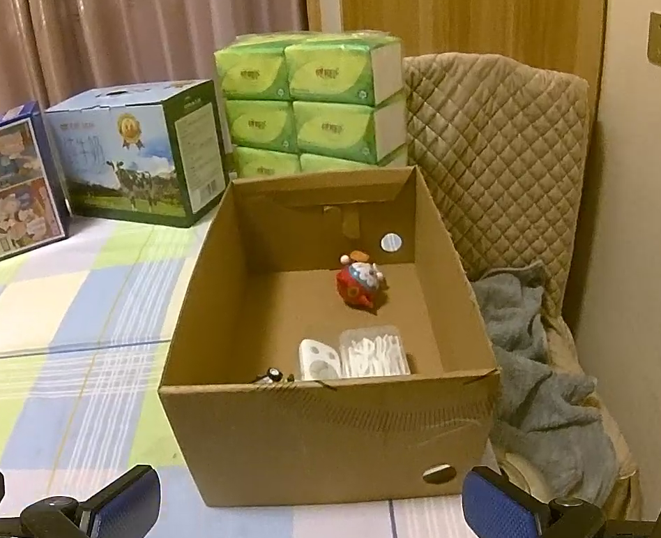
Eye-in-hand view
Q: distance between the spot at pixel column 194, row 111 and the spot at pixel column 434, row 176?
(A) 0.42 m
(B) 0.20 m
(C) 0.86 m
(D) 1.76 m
A
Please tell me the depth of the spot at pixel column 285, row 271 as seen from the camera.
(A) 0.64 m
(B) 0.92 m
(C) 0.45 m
A
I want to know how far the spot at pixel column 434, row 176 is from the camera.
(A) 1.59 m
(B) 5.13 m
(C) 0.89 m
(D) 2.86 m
C
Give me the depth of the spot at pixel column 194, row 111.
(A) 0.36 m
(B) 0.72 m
B
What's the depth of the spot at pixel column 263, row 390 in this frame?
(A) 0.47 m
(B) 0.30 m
B
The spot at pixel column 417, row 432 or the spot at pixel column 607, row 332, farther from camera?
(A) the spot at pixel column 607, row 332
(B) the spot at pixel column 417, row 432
A
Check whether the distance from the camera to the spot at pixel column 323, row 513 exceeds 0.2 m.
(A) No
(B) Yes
B
